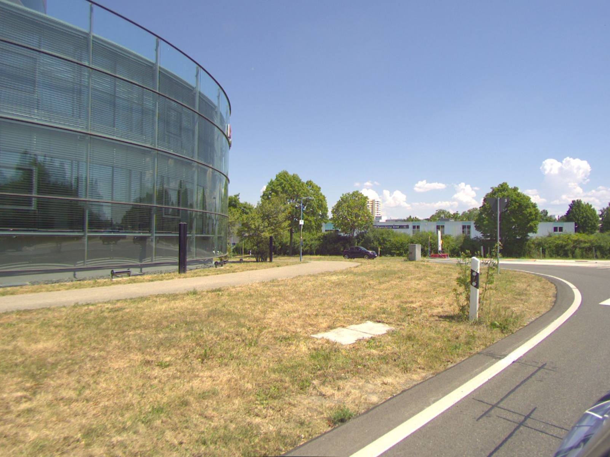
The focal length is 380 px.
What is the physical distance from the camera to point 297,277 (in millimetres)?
12072

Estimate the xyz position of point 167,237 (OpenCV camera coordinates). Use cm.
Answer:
(-607, 38, 1647)

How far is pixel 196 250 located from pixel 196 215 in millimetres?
2573

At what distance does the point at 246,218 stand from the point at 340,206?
4466 centimetres

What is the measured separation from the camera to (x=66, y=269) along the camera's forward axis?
1263cm

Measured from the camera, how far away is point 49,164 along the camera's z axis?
11822 millimetres

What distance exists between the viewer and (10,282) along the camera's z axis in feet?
36.9

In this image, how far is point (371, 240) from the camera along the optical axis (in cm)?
7048

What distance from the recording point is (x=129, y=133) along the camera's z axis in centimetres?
1447

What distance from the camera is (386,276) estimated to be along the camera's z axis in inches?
480

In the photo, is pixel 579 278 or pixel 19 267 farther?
pixel 579 278

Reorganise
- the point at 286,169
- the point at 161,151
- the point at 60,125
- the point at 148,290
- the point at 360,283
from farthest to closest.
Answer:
1. the point at 286,169
2. the point at 161,151
3. the point at 60,125
4. the point at 360,283
5. the point at 148,290

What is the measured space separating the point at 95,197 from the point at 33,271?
2949mm

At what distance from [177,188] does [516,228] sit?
184ft

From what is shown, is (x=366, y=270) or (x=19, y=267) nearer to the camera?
(x=19, y=267)

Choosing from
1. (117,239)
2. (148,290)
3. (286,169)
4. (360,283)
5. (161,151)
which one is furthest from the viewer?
(286,169)

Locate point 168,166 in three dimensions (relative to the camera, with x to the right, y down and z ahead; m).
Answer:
(-5.96, -2.61, 16.31)

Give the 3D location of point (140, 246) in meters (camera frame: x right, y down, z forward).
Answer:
(-6.63, 0.72, 15.04)

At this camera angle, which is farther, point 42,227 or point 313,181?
point 313,181

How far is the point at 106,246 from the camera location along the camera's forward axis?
45.2ft

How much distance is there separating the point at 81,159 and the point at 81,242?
279 centimetres

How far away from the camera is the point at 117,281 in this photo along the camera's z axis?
36.4ft

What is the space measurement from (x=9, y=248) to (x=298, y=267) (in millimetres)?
10442
